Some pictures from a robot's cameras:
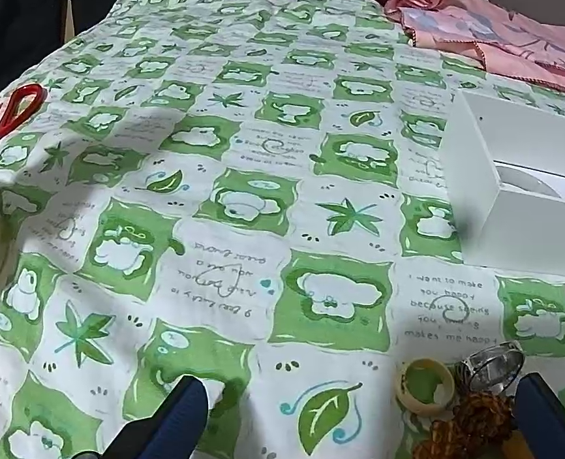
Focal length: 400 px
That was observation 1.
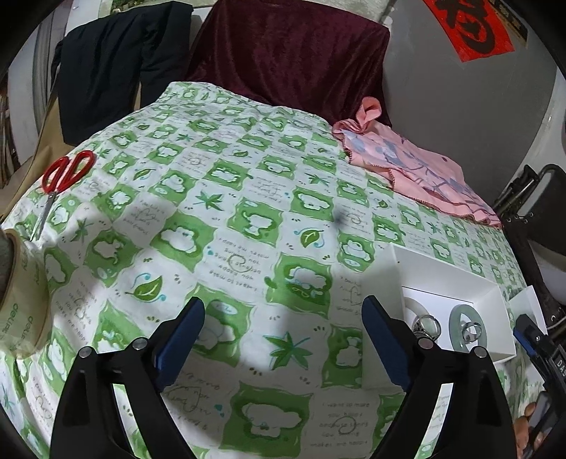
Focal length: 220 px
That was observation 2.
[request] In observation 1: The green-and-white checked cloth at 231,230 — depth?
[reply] 181 millimeters
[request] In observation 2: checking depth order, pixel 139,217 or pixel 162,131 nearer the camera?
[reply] pixel 139,217
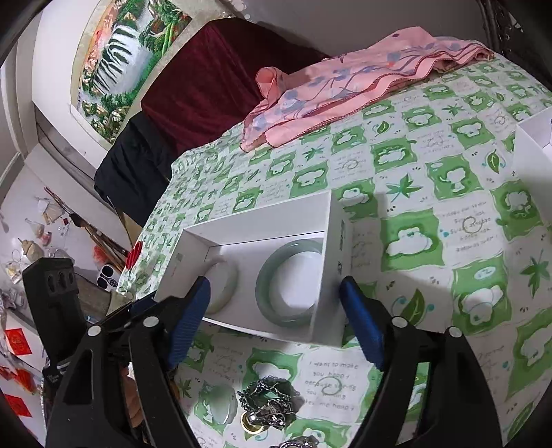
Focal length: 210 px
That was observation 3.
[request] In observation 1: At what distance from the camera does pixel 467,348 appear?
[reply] 140 millimeters
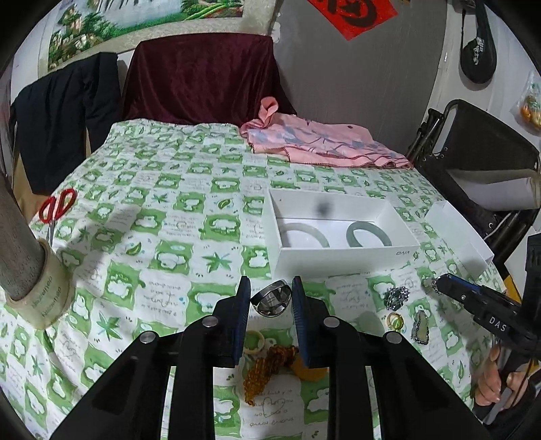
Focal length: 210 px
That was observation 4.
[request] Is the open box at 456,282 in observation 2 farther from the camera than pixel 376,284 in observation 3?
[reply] yes
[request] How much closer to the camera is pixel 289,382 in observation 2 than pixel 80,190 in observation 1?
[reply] 92 millimeters
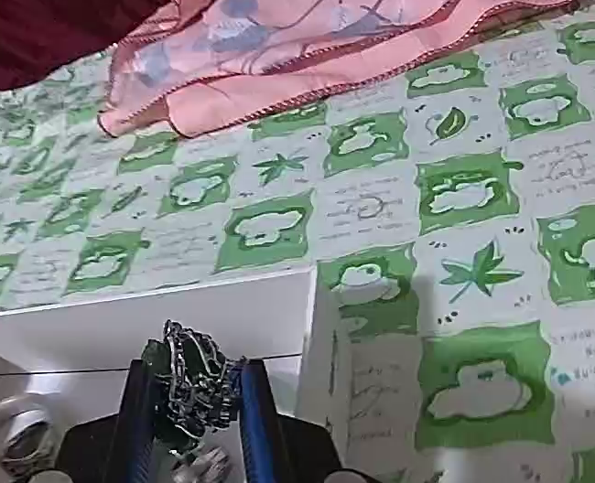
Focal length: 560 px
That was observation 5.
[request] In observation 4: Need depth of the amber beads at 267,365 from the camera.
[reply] 132 millimeters
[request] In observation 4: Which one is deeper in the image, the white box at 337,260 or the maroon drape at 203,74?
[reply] the maroon drape
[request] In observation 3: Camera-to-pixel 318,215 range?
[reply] 155 millimeters
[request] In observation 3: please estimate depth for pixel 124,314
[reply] 170 millimeters
